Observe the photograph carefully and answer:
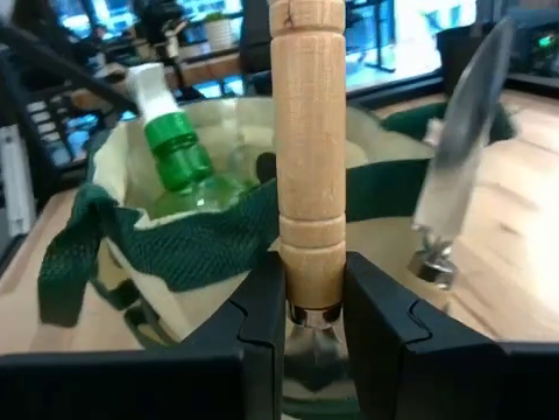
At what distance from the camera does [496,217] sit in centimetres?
32.1

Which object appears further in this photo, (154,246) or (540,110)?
(540,110)

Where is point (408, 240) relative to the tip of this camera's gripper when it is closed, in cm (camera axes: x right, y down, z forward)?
(3.5, -0.7, 2.9)

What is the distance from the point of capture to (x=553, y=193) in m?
0.335

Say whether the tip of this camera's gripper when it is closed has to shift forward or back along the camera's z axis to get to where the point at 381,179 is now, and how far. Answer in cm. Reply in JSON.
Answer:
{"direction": "forward", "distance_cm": 2.4}

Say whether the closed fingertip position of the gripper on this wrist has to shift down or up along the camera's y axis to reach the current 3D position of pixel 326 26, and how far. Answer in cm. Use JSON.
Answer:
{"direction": "up", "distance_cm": 5.8}

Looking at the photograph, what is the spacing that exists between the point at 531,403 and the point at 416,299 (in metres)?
0.038

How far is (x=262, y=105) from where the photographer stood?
0.775 ft

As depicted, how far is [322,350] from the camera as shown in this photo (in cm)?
10.4

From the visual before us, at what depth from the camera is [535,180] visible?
36.0 centimetres

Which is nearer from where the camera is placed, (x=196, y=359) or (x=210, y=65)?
(x=196, y=359)

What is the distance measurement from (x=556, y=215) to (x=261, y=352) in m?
0.344

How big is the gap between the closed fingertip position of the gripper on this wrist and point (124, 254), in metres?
0.065

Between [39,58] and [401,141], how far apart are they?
0.516 metres

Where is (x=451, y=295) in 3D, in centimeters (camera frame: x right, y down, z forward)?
(11.7, 5.8, 25.6)

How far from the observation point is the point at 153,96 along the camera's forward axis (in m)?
0.229

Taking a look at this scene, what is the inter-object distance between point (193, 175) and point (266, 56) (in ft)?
1.244

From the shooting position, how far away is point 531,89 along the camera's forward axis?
0.565m

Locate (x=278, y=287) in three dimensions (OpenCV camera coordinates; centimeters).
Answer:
(0.0, 1.7, 8.2)

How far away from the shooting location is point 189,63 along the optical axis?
1.527 m

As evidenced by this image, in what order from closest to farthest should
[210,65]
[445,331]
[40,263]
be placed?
[445,331]
[40,263]
[210,65]

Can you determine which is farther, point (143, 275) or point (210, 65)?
point (210, 65)

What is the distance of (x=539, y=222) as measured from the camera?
1.002 feet

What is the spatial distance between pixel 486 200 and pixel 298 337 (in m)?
0.309

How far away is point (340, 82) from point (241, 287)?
0.169ft

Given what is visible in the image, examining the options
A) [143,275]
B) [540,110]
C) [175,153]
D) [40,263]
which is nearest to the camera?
[143,275]

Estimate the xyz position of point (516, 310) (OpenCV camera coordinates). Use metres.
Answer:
(0.150, 0.064, 0.236)
